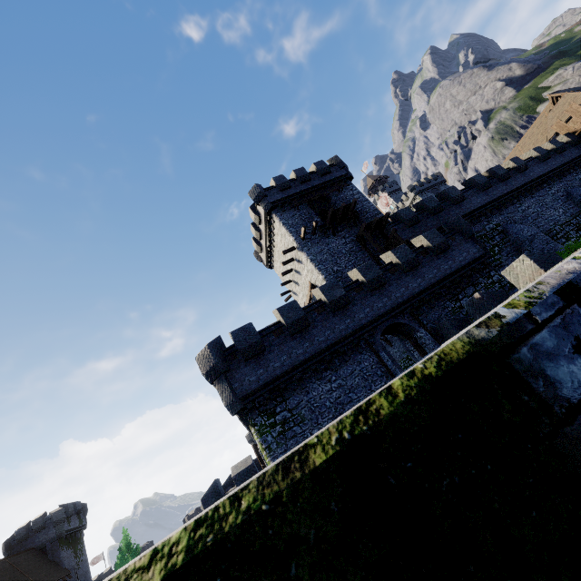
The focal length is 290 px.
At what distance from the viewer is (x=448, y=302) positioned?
63.2 ft

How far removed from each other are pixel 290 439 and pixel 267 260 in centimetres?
2457

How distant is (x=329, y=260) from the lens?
26.2m

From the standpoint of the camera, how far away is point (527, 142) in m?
51.1

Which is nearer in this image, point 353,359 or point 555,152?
point 353,359

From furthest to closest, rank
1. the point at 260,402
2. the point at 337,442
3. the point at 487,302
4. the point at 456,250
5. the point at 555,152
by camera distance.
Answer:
the point at 555,152 > the point at 456,250 > the point at 260,402 > the point at 487,302 > the point at 337,442

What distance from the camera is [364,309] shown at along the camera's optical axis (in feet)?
59.5

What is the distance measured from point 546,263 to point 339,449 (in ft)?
46.9

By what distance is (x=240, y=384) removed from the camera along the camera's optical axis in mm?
15445

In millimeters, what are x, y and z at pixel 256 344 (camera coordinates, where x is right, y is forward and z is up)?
(-1891, 16141, -3001)

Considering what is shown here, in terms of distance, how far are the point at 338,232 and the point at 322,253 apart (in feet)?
9.88

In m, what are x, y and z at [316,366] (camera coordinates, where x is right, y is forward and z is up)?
(1.45, 16.30, -4.25)

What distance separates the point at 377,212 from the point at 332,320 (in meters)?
16.6

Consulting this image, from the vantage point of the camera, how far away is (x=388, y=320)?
59.9 feet

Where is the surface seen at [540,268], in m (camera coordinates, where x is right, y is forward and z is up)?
(9.48, 11.01, 0.84)

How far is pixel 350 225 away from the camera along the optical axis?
1112 inches

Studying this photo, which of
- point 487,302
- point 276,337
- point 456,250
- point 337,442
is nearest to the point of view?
point 337,442

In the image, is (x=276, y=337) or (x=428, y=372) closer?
(x=428, y=372)

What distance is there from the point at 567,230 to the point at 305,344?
93.9ft

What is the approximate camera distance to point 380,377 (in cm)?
1652

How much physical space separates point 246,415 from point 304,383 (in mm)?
3499

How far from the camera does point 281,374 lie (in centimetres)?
1582

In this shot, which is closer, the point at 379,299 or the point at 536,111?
the point at 379,299
